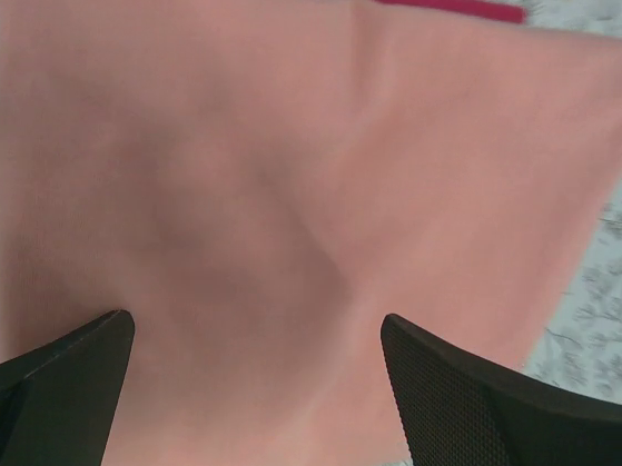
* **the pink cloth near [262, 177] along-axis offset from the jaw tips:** 0.046 meters.
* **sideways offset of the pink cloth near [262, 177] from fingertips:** 0.003 meters right.
